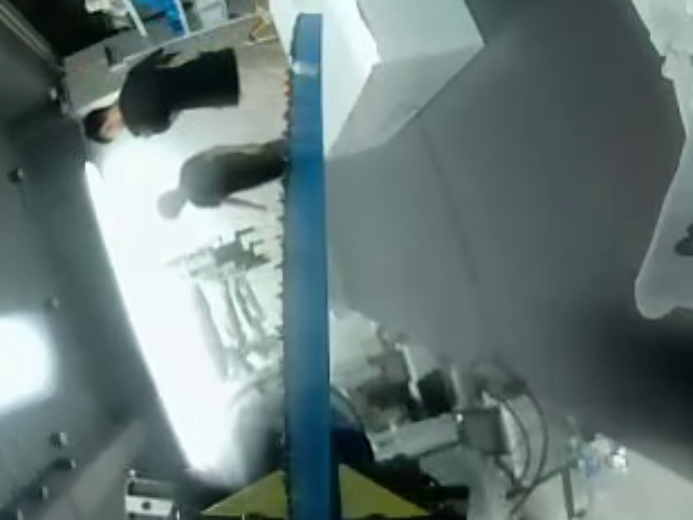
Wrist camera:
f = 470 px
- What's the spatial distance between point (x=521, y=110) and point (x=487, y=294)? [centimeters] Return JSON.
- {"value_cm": 26.5}
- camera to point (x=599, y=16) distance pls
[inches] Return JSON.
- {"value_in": 9.2}
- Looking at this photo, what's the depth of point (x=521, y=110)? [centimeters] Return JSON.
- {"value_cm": 36.4}
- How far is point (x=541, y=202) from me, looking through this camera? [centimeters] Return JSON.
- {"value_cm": 38.5}
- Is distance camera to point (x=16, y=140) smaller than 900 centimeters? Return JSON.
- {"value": true}
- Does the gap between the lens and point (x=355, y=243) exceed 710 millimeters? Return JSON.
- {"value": true}
